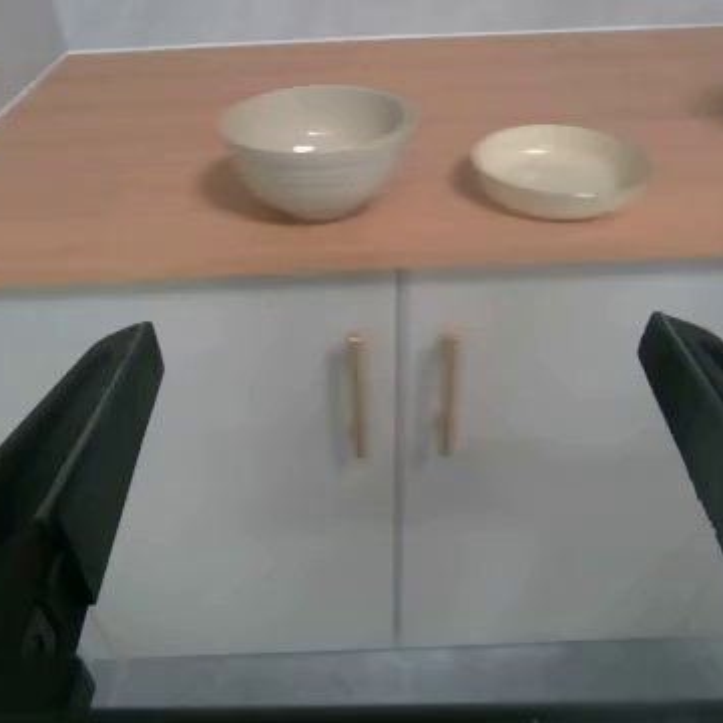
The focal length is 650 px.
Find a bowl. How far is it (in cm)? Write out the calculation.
Position in the image: (298, 169)
Opposite edges: (231, 153), (402, 153)
Apparent span = 402 - 231 = 171 px
True span ≈ 12.2 cm
Distance = focal length · true span / apparent span = 650 · 12.2 / 171 = 46.4 cm
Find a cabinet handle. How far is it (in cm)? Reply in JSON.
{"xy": [354, 338], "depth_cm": 53.9}
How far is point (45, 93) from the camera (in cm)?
75.8
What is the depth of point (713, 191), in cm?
55.9
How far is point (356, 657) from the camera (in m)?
1.021
